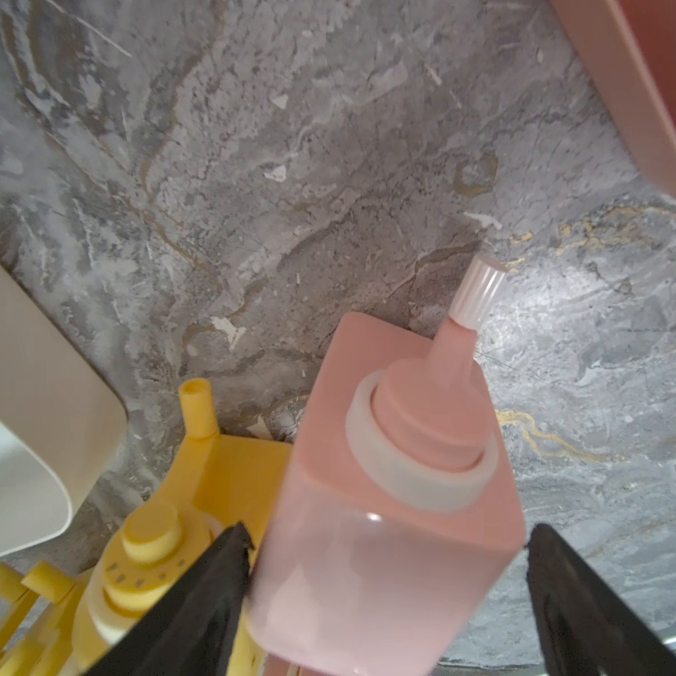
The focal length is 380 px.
(1) fingertips to the yellow bottle-shaped sharpener under 1 inch? True or false?
Solution: false
